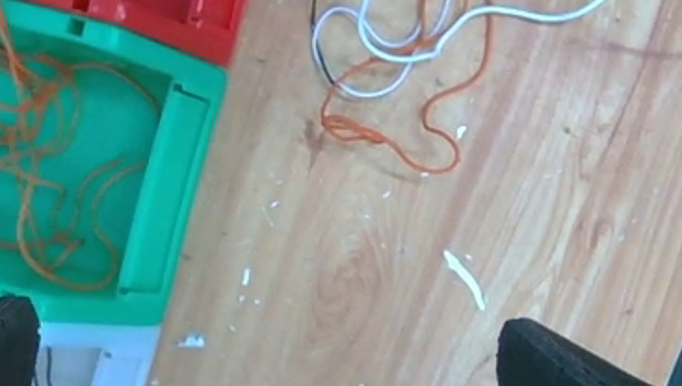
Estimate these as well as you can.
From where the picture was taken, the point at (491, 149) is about 39.6 centimetres away.
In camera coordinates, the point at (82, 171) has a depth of 38.3 centimetres.
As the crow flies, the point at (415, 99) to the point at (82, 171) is 16.5 centimetres.
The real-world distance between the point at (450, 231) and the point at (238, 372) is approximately 12.5 centimetres.
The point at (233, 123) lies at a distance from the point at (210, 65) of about 4.5 centimetres.
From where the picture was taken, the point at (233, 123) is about 39.0 centimetres away.
